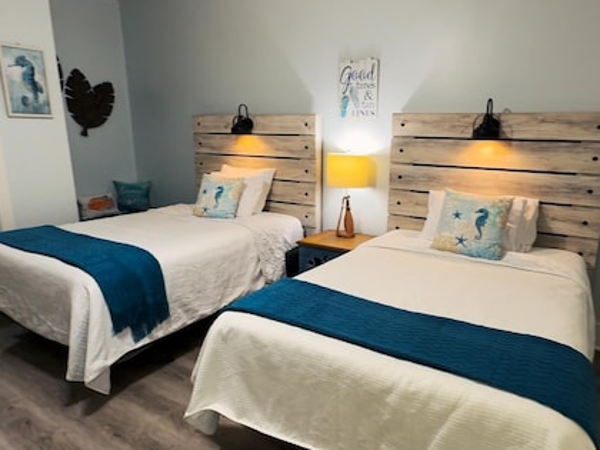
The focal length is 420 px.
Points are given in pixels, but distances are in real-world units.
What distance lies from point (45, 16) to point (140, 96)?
1.21 metres

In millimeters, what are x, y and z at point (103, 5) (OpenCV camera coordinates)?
(-1843, -2090, 4246)

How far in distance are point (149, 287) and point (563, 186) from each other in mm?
2431

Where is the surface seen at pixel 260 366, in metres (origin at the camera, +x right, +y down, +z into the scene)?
(-0.14, 0.52, 1.54)

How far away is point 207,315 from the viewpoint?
2.70m

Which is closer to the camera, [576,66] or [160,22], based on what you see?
[576,66]

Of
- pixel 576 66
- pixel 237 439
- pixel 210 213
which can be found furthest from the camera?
pixel 210 213

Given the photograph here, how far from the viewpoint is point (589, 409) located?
108 cm

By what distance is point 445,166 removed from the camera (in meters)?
2.76

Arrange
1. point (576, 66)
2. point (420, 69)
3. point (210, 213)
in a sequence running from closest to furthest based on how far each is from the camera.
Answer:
1. point (576, 66)
2. point (420, 69)
3. point (210, 213)

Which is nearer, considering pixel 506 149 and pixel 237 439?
pixel 237 439

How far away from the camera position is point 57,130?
3.47 m

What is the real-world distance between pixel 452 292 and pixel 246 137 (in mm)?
2468

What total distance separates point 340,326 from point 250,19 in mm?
3000

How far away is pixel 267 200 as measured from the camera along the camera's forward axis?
3.69m

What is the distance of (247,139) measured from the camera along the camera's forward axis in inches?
147

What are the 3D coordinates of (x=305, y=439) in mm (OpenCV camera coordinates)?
(23, 761, 1478)

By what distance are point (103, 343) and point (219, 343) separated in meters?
0.83

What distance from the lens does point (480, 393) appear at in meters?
1.13

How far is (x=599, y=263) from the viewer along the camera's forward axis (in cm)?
242

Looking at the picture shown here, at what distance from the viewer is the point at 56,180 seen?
11.5 ft

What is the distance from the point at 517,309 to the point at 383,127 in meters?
1.83

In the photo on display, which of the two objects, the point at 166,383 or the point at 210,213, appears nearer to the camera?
the point at 166,383
